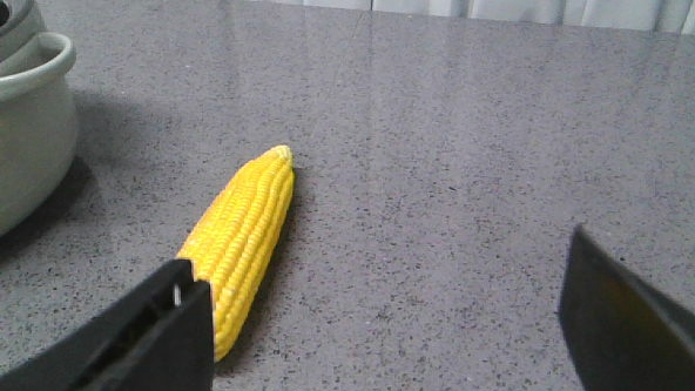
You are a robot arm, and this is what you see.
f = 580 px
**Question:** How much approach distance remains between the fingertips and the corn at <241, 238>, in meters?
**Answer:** 0.193 m

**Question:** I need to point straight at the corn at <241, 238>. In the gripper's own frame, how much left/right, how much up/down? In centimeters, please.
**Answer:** left 8.0 cm, down 10.1 cm

